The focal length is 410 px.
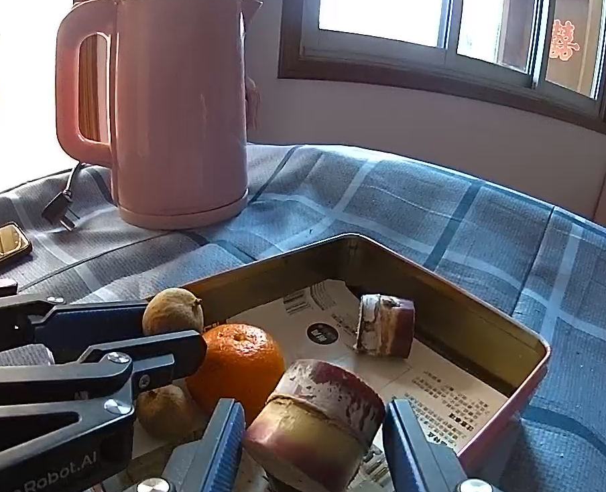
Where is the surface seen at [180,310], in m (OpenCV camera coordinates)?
(-0.049, 0.025, 0.160)

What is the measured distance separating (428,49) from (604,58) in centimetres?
119.6

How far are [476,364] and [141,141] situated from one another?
32.4 cm

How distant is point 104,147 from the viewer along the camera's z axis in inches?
14.38

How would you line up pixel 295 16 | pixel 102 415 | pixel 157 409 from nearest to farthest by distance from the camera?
pixel 102 415 < pixel 157 409 < pixel 295 16

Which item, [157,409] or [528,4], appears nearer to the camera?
[157,409]

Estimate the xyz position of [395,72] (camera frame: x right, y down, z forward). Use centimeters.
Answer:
(28.3, -55.0, 118.8)

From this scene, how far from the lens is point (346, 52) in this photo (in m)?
1.160

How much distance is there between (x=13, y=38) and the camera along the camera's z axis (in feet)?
2.618

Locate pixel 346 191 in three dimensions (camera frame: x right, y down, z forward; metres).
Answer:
(0.041, -0.052, 0.391)

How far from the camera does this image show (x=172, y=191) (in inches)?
14.20

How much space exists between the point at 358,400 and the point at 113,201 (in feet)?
1.317

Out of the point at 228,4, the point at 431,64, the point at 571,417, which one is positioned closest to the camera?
the point at 571,417

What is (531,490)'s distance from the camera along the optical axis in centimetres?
14.5

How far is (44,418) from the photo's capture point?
0.076 meters

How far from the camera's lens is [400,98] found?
1235 millimetres

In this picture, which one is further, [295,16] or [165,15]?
[295,16]

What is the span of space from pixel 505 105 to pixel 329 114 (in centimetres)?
74.8

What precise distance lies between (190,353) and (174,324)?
0.049 feet

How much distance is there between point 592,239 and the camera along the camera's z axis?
29.1cm

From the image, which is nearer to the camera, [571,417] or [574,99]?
[571,417]

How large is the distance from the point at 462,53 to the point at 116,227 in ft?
4.677

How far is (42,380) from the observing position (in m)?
0.087
